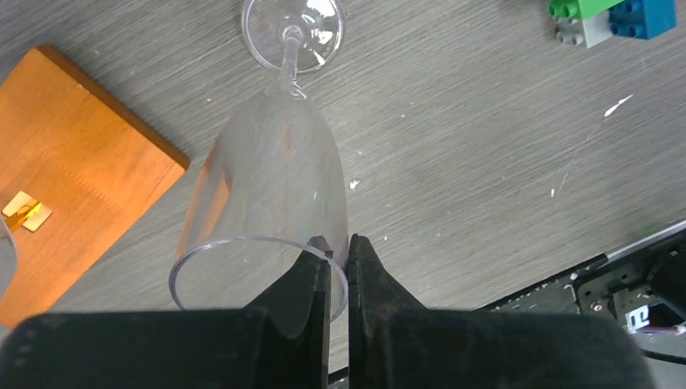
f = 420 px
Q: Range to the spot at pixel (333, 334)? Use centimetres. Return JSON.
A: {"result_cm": 42.0}
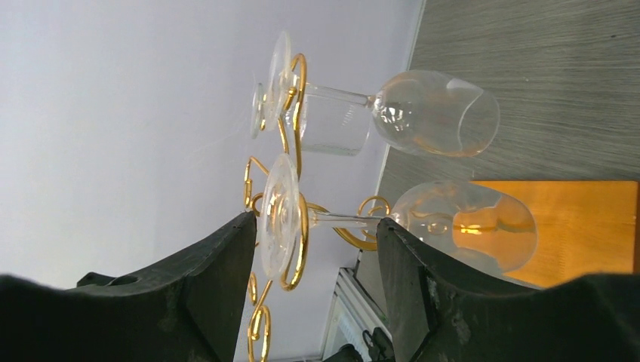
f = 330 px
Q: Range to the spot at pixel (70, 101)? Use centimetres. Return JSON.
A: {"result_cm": 55.9}
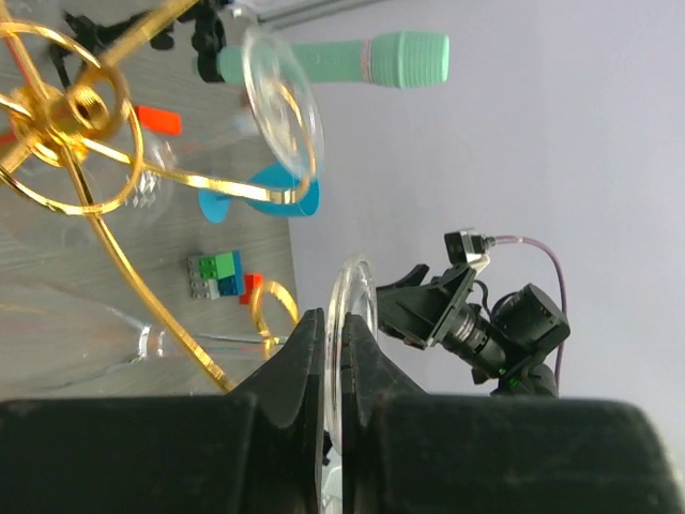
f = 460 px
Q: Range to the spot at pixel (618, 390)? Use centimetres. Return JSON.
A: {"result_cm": 81.4}
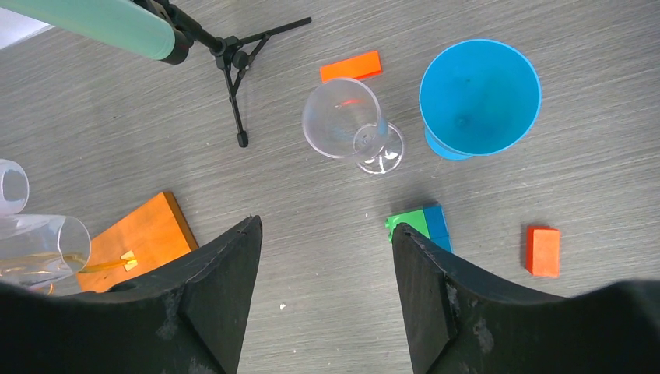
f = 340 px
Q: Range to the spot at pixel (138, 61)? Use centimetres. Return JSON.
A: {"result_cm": 51.8}
